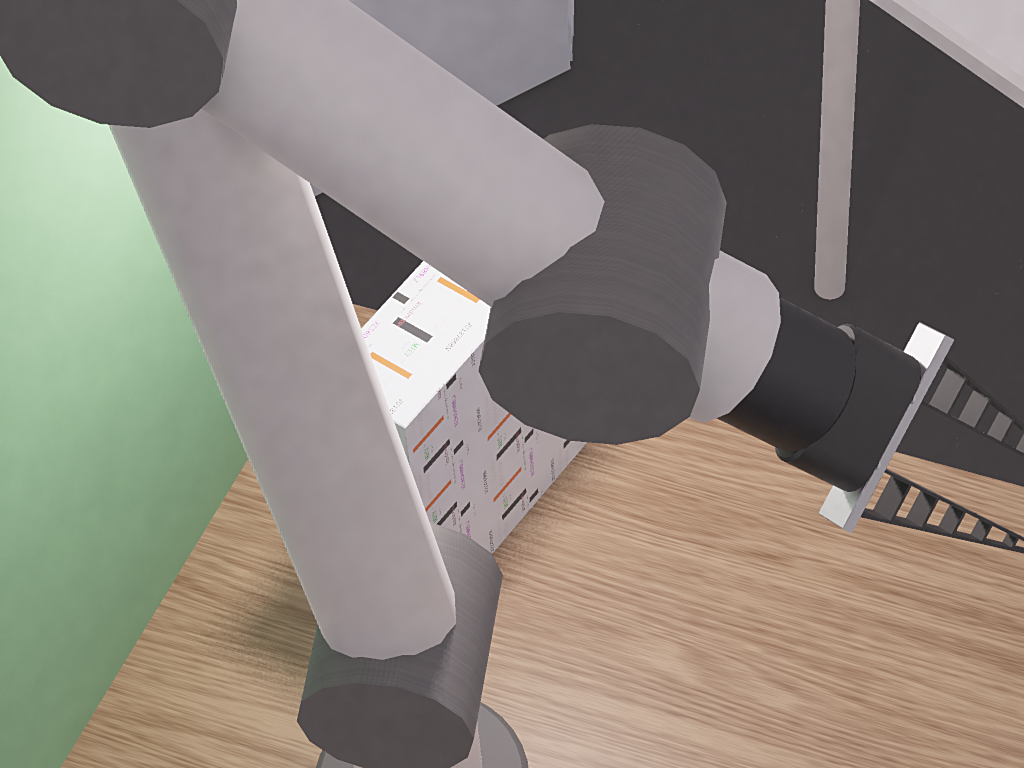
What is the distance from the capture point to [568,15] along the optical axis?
10.208ft

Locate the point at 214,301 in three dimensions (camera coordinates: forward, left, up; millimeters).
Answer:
(1453, 133, 37)

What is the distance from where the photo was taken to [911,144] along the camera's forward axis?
10.106 ft

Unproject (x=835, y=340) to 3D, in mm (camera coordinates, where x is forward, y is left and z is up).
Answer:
(1449, -144, 19)

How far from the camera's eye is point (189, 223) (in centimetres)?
140.8

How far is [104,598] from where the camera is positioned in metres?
1.896

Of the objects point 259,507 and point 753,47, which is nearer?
point 259,507

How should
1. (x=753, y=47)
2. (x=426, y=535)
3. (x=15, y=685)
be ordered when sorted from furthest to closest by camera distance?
(x=753, y=47)
(x=15, y=685)
(x=426, y=535)

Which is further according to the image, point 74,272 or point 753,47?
point 753,47

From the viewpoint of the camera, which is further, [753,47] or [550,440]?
[753,47]

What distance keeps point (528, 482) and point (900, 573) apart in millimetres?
232

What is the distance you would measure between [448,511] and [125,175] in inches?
11.82

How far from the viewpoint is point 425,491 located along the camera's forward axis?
1.859m

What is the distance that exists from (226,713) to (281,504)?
37.6cm

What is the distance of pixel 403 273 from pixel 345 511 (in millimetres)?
1447

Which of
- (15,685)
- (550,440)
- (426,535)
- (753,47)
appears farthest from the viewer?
(753,47)

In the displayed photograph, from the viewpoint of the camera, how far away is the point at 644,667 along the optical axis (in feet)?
6.354

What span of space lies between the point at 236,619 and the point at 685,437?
0.993 ft

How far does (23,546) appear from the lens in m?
1.767

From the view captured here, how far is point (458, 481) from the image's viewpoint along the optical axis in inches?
74.49

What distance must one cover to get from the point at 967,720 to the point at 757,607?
0.144m

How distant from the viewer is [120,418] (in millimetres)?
1834

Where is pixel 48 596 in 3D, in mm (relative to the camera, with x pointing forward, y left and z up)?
(1820, 259, -119)
